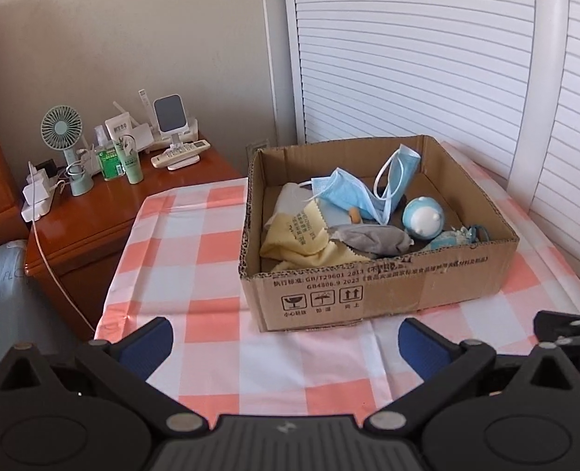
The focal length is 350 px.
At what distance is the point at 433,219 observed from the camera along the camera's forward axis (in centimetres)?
33.9

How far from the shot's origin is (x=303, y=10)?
2.679 feet

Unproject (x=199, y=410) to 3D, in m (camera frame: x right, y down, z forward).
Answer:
(-0.076, 0.148, 0.260)

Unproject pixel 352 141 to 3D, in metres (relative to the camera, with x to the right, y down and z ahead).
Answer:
(0.087, -0.130, 0.464)

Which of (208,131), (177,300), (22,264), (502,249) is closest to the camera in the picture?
(502,249)

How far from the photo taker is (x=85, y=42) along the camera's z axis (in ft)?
2.231

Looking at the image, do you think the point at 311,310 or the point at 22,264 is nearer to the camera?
the point at 311,310

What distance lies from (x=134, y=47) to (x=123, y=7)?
0.409ft

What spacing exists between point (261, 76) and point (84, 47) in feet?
1.768

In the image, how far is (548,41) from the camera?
0.992ft

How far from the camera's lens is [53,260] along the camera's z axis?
53.6 cm

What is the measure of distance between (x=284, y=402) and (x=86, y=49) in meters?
0.920

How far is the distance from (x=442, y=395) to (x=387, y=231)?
27.8 centimetres

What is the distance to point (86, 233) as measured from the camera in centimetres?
57.1

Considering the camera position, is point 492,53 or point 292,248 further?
point 492,53

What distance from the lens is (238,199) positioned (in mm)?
501

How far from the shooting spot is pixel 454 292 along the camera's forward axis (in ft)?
0.980

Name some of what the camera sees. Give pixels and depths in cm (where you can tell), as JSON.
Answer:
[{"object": "cardboard box", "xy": [383, 293], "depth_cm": 29.0}, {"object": "yellow cloth", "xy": [299, 238], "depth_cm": 37.2}, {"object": "small fan", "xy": [62, 131], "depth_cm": 62.3}, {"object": "grey cloth", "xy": [369, 238], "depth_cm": 32.9}, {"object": "wooden bedside table", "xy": [104, 205], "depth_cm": 64.0}, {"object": "blue tasselled pouch", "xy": [452, 238]}]
